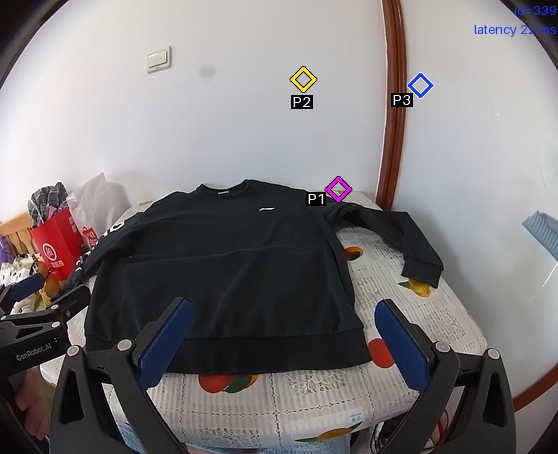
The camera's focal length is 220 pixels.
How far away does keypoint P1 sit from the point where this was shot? 78.2 centimeters
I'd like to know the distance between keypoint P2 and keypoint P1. 42.2 centimeters
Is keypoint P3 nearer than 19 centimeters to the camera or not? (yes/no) No
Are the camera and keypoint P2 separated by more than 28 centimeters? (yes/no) Yes
